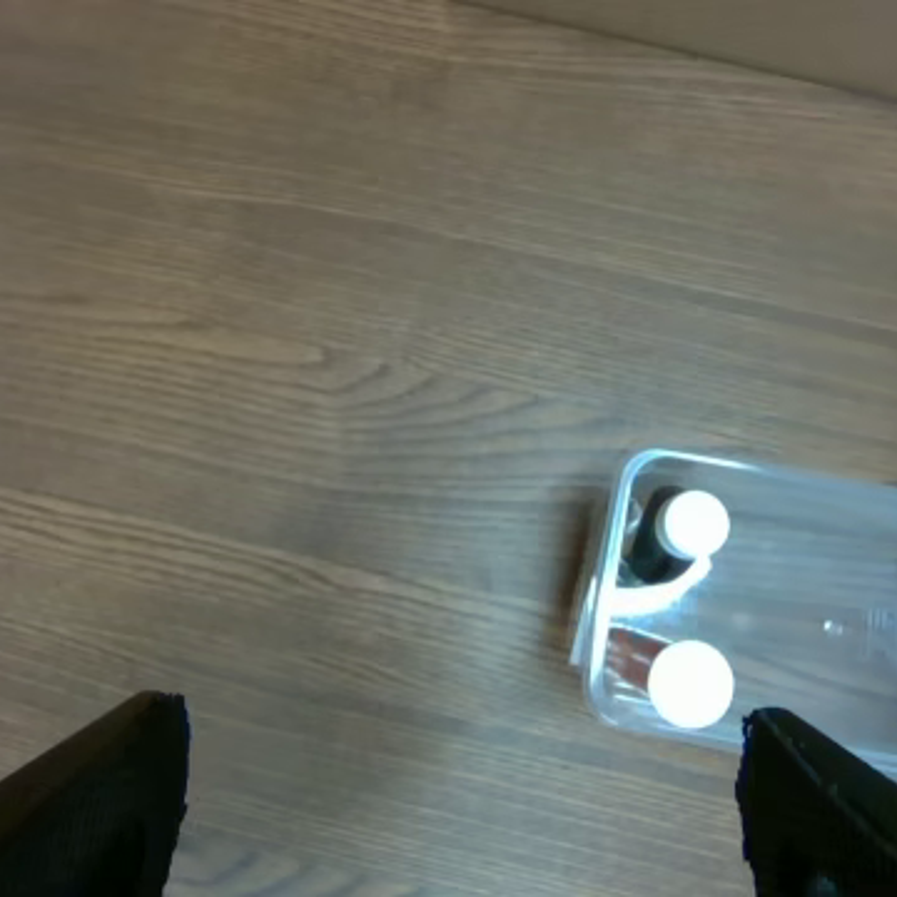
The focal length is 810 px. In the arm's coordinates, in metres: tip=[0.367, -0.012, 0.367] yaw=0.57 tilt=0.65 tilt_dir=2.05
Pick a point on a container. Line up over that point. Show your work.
Container: at (798, 599)
Going straight down, the gripper lands at: (415, 633)
Error right in the image ≈ 0.227 m
Error up in the image ≈ 0.022 m
Image right, in the arm's axes = (cos(yaw), sin(yaw)) = (cos(0.57), sin(0.57)) = (0.842, 0.540)
Image up, in the arm's axes = (-sin(yaw), cos(yaw)) = (-0.540, 0.842)
Move = error right × image right + error up × image up = 0.227 × (0.842, 0.540) + 0.022 × (-0.540, 0.842) = (0.179, 0.141) m
New position = tip + move = (0.367, -0.012) + (0.179, 0.141) = (0.546, 0.129) m
Distance to move = √(0.179² + 0.141²) = 0.228 m
Already lined up (within 0.02 m)? 0.228 ≥ 0.02, so no
